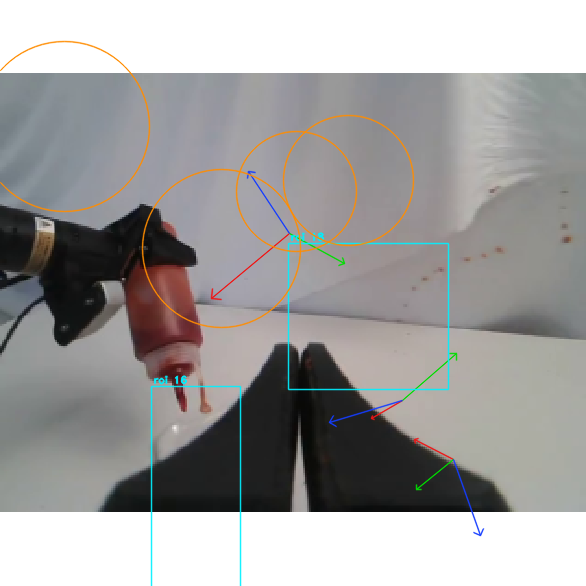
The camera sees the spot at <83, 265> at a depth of 41cm.
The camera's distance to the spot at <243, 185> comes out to 73cm.
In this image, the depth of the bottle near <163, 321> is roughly 45cm.
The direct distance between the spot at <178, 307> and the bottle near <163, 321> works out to 2cm.
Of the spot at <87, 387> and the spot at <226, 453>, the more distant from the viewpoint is the spot at <87, 387>.
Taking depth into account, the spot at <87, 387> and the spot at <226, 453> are 70cm apart.
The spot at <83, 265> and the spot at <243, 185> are 36cm apart.
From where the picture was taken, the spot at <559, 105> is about 51cm away.
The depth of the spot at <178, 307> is 46cm.
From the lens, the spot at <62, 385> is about 70cm away.
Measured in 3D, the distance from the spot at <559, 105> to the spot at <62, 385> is 77cm.
